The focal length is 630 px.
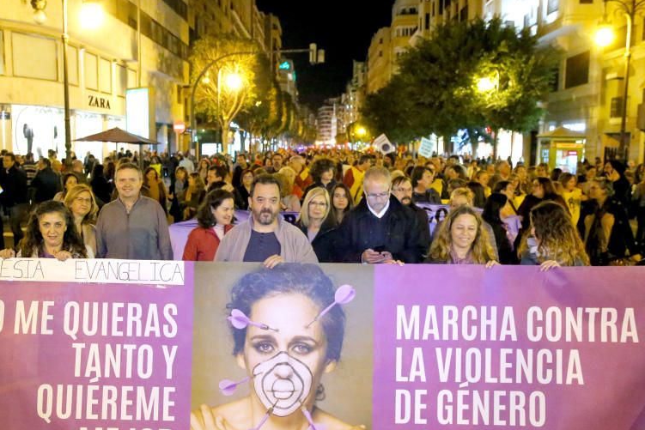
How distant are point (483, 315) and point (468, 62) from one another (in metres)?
35.8

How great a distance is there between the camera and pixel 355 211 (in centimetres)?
570

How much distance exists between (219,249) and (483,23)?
121 ft

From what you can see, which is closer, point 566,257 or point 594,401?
point 594,401

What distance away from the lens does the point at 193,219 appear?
8903 mm

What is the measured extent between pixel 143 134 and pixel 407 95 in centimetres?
2511

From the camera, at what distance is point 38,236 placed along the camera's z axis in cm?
444

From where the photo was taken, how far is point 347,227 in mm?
5754

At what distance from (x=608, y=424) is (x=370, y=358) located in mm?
1487

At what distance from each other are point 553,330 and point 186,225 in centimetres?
542

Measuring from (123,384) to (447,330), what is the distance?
1993mm

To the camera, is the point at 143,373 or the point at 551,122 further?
the point at 551,122

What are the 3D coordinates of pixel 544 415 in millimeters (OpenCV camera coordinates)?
(1331, 1203, 3781)

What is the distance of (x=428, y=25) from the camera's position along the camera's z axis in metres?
73.7

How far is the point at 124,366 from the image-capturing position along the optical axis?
3.84 m

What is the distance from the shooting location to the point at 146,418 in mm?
3816

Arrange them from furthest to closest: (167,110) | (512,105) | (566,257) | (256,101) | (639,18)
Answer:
1. (256,101)
2. (167,110)
3. (512,105)
4. (639,18)
5. (566,257)

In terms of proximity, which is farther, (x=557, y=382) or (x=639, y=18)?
(x=639, y=18)

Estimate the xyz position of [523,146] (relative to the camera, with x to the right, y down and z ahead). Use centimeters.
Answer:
(1341, -458, 4239)

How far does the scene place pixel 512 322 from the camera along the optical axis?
3.82m

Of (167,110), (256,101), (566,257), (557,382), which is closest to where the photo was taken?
(557,382)

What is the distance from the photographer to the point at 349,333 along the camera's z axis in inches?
150

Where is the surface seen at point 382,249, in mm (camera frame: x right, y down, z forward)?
(531, 304, 5594)
